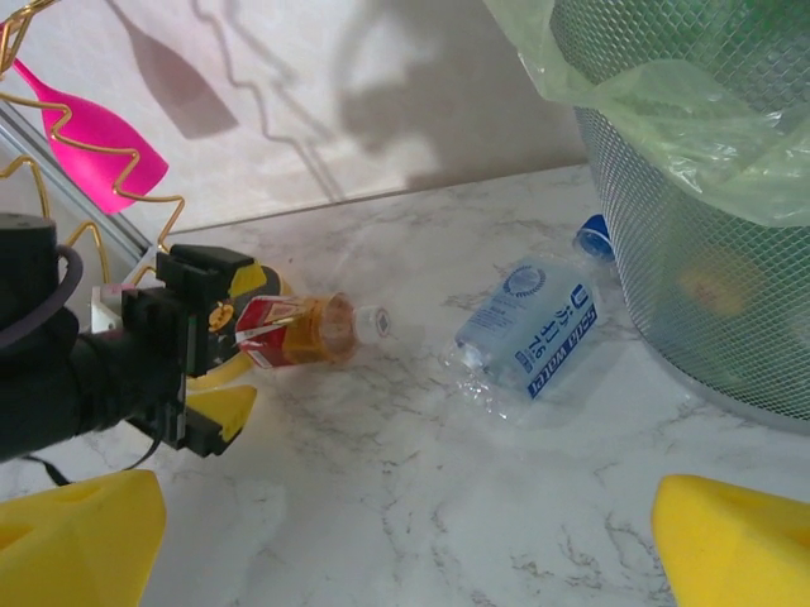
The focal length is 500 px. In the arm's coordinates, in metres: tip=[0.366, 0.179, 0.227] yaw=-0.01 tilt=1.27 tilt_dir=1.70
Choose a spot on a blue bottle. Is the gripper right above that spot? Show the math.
Blue bottle: pixel (532, 329)
Spot straight below the gripper: below the picture
Error right in the picture ~ 0.016 m
Error up in the picture ~ 0.168 m
Picture right, in the arm's axes = (cos(yaw), sin(yaw)) = (cos(-0.01), sin(-0.01)) = (1.000, -0.010)
Picture up, in the arm's axes = (-sin(yaw), cos(yaw)) = (0.010, 1.000)
Move = error right * picture right + error up * picture up = 0.016 * (1.000, -0.010) + 0.168 * (0.010, 1.000) = (0.018, 0.168) m
New position = tip + move = (0.366, 0.179) + (0.018, 0.168) = (0.384, 0.347) m
Length of the move = sqrt(0.018**2 + 0.168**2) = 0.169 m
Lined up (within 0.02 m)? 0.169 >= 0.02, so no
